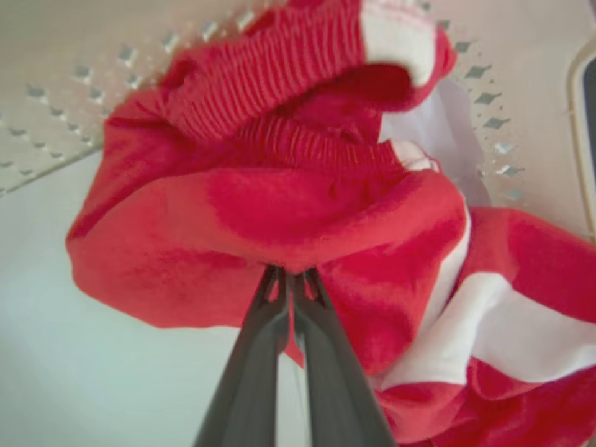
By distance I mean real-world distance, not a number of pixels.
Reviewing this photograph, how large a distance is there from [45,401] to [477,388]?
183mm

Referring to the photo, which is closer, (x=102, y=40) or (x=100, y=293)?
(x=102, y=40)

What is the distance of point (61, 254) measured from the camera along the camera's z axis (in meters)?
0.121

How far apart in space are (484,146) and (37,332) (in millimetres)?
224

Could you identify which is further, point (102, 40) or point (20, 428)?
point (20, 428)

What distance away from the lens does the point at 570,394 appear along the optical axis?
5.08 inches

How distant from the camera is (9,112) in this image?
0.077m

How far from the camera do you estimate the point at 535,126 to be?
0.138 metres

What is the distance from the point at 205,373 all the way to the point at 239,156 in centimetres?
10.7

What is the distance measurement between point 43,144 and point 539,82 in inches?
7.63

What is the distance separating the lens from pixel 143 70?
9.7 centimetres

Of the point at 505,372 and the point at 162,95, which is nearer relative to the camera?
the point at 162,95

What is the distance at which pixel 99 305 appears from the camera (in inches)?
4.90

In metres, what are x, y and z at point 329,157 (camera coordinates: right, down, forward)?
(0.014, -0.029, 0.134)

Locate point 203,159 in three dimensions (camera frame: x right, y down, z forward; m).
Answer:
(-0.038, -0.026, 0.121)

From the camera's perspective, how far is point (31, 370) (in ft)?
0.367

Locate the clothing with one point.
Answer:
(259, 212)

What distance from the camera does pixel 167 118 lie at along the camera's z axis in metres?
0.108
